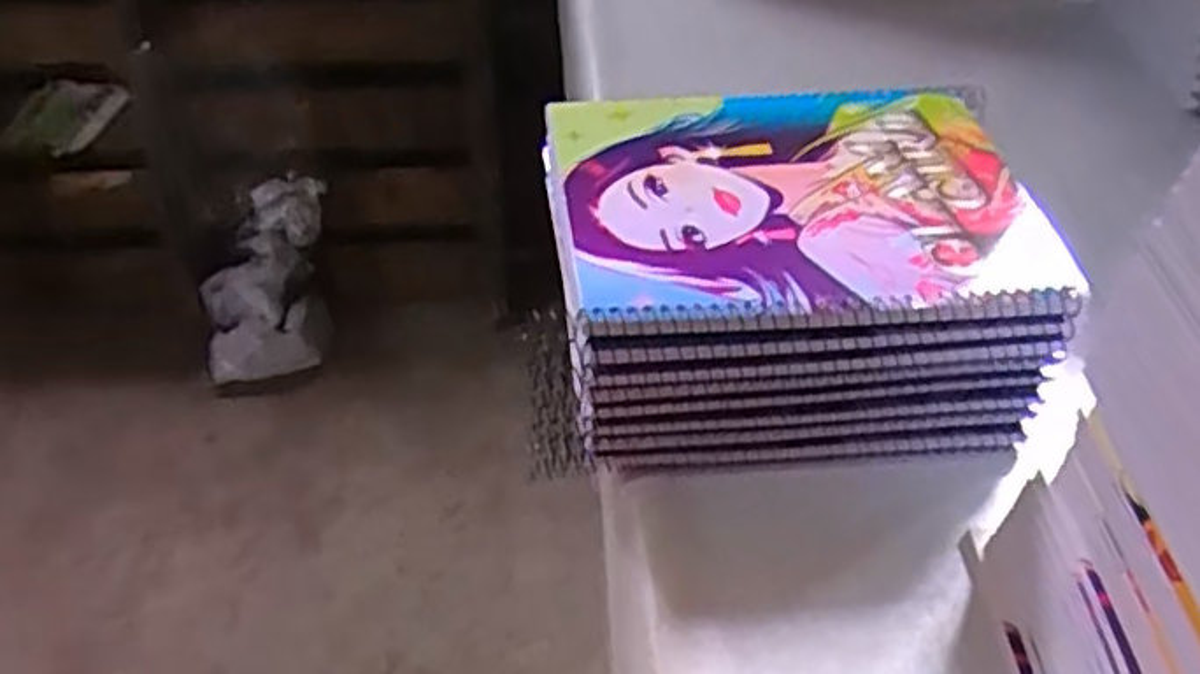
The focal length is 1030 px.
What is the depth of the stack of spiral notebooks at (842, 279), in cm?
46.9
